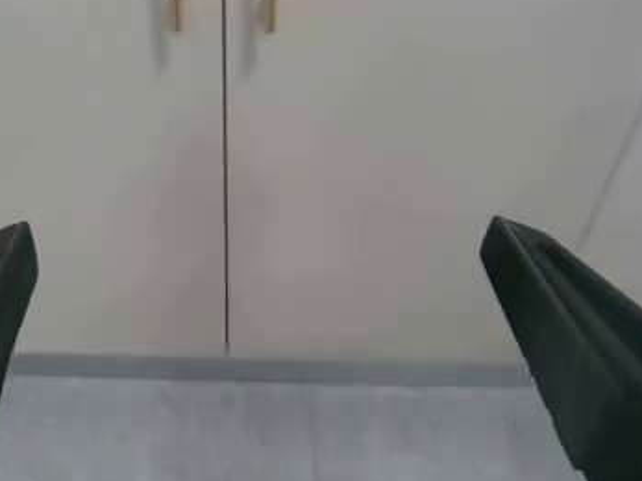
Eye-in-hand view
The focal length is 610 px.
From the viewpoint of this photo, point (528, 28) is 58 cm away.
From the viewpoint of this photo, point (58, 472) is 77 cm away.
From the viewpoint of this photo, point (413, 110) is 62 cm away.
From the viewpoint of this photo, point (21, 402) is 85 cm away.
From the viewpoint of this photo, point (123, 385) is 89 cm away.
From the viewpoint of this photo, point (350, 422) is 90 cm away.
